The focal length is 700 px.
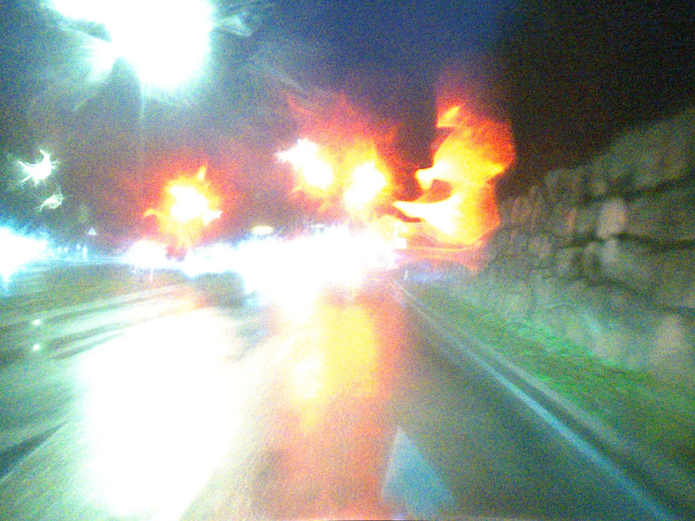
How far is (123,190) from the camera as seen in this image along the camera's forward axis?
64475mm

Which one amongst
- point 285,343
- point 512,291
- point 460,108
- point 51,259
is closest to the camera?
point 285,343

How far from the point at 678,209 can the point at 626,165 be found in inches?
71.1

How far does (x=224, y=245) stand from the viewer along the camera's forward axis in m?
55.6

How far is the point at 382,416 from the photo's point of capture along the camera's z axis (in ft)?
23.0

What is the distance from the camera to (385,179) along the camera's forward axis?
152 ft

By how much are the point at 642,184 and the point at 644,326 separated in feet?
5.46

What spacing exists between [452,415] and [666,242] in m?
3.20

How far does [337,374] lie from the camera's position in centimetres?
881

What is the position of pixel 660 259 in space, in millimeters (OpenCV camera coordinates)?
(3535, -11, 7778)

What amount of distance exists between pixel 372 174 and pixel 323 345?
1382 inches

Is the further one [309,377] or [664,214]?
[309,377]

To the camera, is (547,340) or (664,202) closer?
(664,202)

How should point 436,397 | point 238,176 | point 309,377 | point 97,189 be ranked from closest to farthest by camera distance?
1. point 436,397
2. point 309,377
3. point 238,176
4. point 97,189

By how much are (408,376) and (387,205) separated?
124 feet

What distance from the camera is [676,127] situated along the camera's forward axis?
7755mm

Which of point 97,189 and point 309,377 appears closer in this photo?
point 309,377

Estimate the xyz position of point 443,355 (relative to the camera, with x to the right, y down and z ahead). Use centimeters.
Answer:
(152, 144, 1108)

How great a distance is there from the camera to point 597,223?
996 cm

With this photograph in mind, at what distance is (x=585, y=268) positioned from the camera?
405 inches

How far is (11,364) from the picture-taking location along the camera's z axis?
9.18 m

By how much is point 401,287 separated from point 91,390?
130 ft

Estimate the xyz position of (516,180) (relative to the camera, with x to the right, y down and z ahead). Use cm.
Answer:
(727, -327, 2994)
